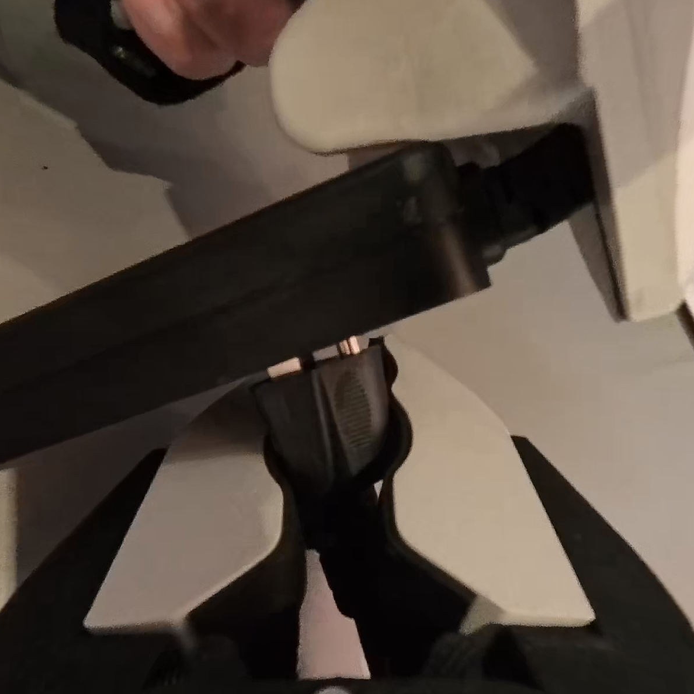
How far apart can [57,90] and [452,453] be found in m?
0.176

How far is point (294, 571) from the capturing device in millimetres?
76

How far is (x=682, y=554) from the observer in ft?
0.730

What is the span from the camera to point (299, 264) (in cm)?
7.3

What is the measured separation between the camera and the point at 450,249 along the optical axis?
6.9 cm

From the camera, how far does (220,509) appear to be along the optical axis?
0.078 metres

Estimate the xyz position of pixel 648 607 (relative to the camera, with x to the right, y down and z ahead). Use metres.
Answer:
(0.042, 0.036, 0.063)

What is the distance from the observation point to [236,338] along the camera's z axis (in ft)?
0.252

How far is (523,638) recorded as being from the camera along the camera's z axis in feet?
0.192

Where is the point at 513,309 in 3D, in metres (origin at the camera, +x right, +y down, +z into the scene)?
(0.081, -0.017, 0.234)

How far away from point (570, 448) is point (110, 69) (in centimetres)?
21.9

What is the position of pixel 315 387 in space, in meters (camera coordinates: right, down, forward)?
(-0.006, 0.008, 0.084)

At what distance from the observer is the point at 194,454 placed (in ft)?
0.300

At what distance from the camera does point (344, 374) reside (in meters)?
0.085

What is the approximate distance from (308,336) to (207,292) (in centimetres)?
1.8
